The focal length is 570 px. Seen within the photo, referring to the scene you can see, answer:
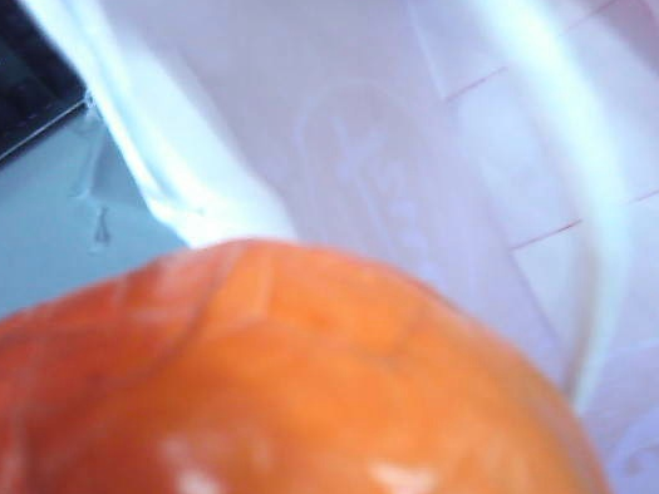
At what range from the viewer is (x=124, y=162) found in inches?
15.58

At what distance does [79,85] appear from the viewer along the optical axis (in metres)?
0.368

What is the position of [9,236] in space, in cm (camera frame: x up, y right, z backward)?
(0.7, -20.3, -36.6)

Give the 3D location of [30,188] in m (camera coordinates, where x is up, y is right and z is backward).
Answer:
(0.038, -0.195, -0.377)

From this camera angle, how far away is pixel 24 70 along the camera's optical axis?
36.0 centimetres

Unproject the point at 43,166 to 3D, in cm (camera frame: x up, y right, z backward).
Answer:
(5.4, -19.0, -38.2)

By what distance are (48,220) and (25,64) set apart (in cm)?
9.8

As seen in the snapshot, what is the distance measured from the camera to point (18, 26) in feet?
1.170

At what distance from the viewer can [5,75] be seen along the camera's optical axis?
35.5 centimetres

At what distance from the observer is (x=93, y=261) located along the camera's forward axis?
0.378 m

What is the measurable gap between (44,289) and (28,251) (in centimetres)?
2.7

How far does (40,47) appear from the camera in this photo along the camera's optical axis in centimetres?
35.9

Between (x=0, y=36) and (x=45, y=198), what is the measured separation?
10.3 centimetres

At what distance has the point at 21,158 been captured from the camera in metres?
0.380

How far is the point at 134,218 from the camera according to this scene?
39.1 cm
